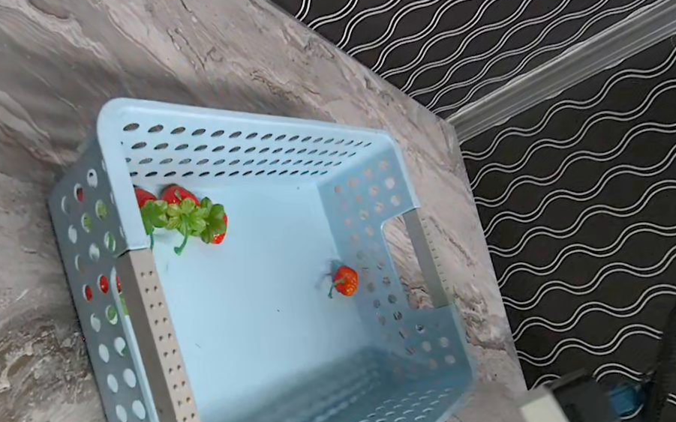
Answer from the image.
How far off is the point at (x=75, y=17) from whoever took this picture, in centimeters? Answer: 31.9
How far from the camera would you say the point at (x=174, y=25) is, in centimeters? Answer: 39.9
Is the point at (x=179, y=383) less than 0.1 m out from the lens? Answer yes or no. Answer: No
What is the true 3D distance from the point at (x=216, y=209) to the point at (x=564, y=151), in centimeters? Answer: 68.7
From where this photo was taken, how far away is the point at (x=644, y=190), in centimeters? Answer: 79.4
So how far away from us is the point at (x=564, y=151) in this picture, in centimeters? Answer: 86.9
